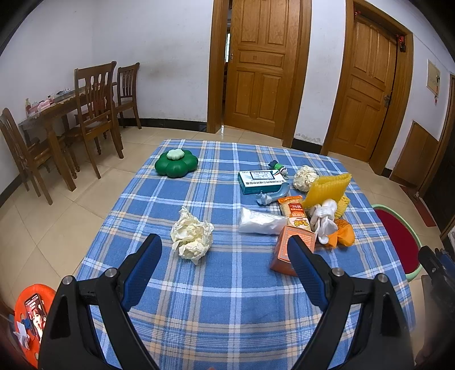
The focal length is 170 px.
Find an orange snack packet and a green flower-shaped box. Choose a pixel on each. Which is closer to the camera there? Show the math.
Orange snack packet: pixel (291, 207), depth ≈ 27.9 cm
Green flower-shaped box: pixel (173, 168), depth ≈ 34.4 cm
Comparison: 27.9 < 34.4
Answer: orange snack packet
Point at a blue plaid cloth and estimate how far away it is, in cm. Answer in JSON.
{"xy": [226, 312], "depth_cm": 16.5}
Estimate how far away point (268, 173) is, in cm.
35.4
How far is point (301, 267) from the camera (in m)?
0.084
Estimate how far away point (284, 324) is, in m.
0.151
